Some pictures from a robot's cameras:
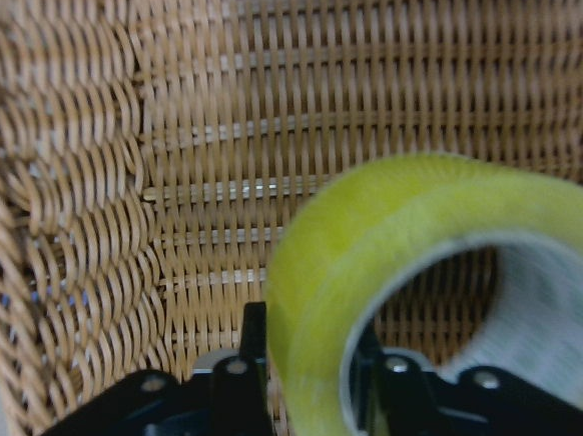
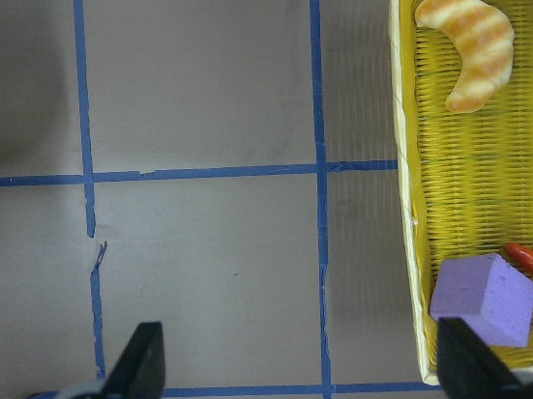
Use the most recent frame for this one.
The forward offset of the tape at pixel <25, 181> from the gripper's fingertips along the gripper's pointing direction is 31.5 cm.
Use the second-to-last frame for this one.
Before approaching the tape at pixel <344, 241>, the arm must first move 1.1 cm right and 3.5 cm up.
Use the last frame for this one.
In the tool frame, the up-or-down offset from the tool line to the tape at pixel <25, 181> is 1.2 cm up.
